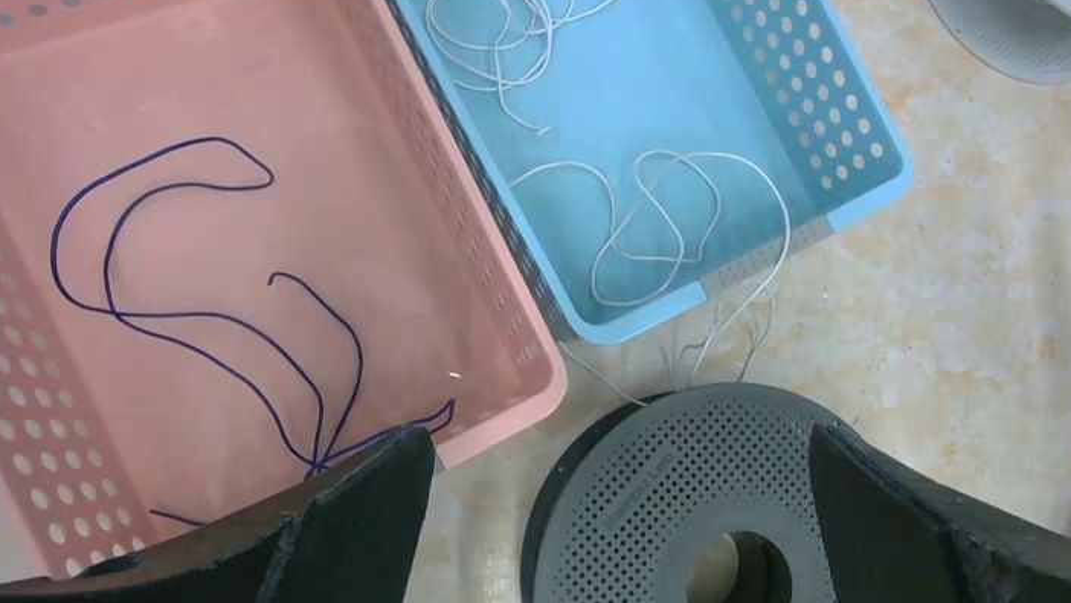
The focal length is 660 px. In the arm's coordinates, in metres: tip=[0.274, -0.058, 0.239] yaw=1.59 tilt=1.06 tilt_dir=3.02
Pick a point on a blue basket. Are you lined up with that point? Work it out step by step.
Blue basket: at (714, 64)
Going straight down, the gripper lands at: (524, 449)
Gap right in the picture ≈ 0.114 m
Gap up in the picture ≈ 0.244 m
Picture right, in the arm's axes = (cos(yaw), sin(yaw)) = (cos(1.59), sin(1.59)) = (-0.019, 1.000)
Picture up, in the arm's axes = (-sin(yaw), cos(yaw)) = (-1.000, -0.019)
Move = gap right × picture right + gap up × picture up = 0.114 × (-0.019, 1.000) + 0.244 × (-1.000, -0.019) = (-0.246, 0.109) m
Goal = tip + move = (0.274, -0.058) + (-0.246, 0.109) = (0.028, 0.051) m
Length of the move = √((-0.246)² + 0.109²) = 0.269 m
Lined up (within 0.02 m)? 0.269 ≥ 0.02, so no
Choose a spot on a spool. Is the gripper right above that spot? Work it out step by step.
Spool: at (678, 483)
Going straight down, the gripper lands at: (524, 449)
Gap right in the picture ≈ 0.067 m
Gap up in the picture ≈ -0.016 m
Picture right, in the arm's axes = (cos(yaw), sin(yaw)) = (cos(1.59), sin(1.59)) = (-0.019, 1.000)
Picture up, in the arm's axes = (-sin(yaw), cos(yaw)) = (-1.000, -0.019)
Move = gap right × picture right + gap up × picture up = 0.067 × (-0.019, 1.000) + (-0.016) × (-1.000, -0.019) = (0.015, 0.067) m
Goal = tip + move = (0.274, -0.058) + (0.015, 0.067) = (0.289, 0.009) m
Length of the move = √(0.015² + 0.067²) = 0.069 m
Lined up (within 0.02 m)? 0.069 ≥ 0.02, so no
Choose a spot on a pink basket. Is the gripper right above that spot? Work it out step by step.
Pink basket: at (116, 67)
Going straight down, the gripper lands at: (524, 449)
Gap right in the picture ≈ -0.216 m
Gap up in the picture ≈ 0.192 m
Picture right, in the arm's axes = (cos(yaw), sin(yaw)) = (cos(1.59), sin(1.59)) = (-0.019, 1.000)
Picture up, in the arm's axes = (-sin(yaw), cos(yaw)) = (-1.000, -0.019)
Move = gap right × picture right + gap up × picture up = -0.216 × (-0.019, 1.000) + 0.192 × (-1.000, -0.019) = (-0.188, -0.220) m
Goal = tip + move = (0.274, -0.058) + (-0.188, -0.220) = (0.086, -0.278) m
Length of the move = √((-0.188)² + (-0.220)²) = 0.289 m
Lined up (within 0.02 m)? 0.289 ≥ 0.02, so no
